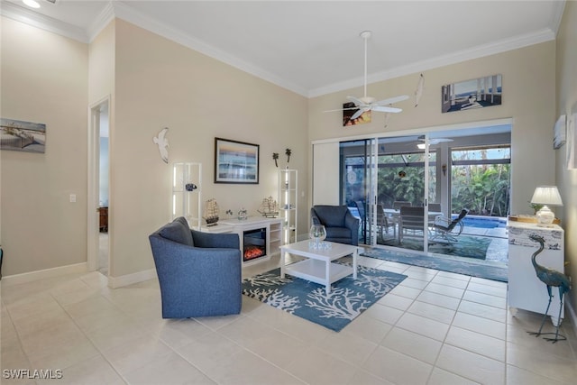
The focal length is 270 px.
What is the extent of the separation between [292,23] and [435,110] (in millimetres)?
3076

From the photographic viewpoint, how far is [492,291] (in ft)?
11.3

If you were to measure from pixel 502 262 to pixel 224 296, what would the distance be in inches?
194

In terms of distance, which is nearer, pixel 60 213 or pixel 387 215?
pixel 60 213

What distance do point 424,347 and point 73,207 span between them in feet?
16.1

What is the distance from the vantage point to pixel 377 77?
5617 millimetres

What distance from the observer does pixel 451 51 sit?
4652mm

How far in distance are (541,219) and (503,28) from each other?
9.66ft

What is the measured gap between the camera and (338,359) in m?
2.09

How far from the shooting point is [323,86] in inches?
253

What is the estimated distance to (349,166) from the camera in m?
6.25

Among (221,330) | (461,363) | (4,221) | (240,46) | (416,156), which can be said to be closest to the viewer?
(461,363)

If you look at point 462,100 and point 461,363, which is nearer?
point 461,363

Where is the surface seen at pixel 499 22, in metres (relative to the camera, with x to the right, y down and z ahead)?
(2.99, -2.42, 3.78)

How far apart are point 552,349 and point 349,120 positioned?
493cm

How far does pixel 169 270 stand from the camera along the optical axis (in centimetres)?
258

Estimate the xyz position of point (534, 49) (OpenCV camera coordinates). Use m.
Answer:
(3.80, -2.22, 4.12)

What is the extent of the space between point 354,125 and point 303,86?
5.26ft

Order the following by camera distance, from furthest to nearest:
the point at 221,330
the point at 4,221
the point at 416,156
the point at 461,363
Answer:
the point at 416,156 > the point at 4,221 > the point at 221,330 > the point at 461,363

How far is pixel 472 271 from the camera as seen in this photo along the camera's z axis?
421 cm

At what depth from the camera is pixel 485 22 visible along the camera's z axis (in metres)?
3.80

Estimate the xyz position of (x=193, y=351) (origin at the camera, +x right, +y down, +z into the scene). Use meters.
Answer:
(-0.78, 1.30, 2.19)

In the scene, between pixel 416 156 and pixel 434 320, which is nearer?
pixel 434 320
